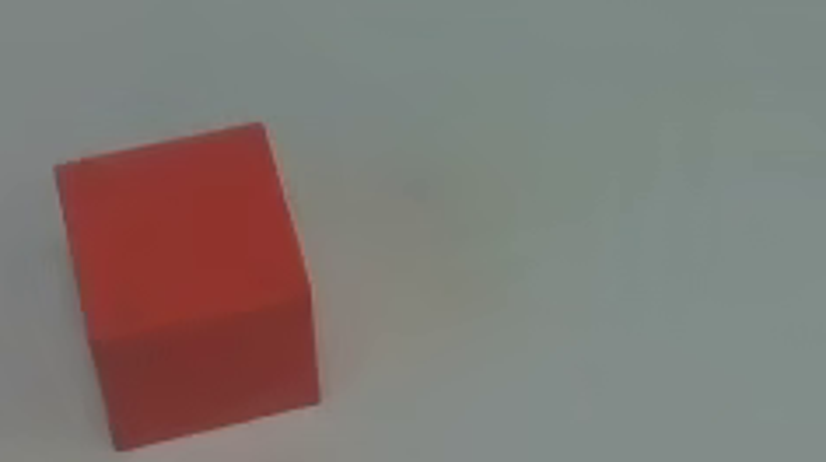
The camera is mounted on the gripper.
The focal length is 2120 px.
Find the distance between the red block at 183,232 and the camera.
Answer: Depth: 38.6 cm.
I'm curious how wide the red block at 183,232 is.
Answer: My estimate is 3.9 cm.
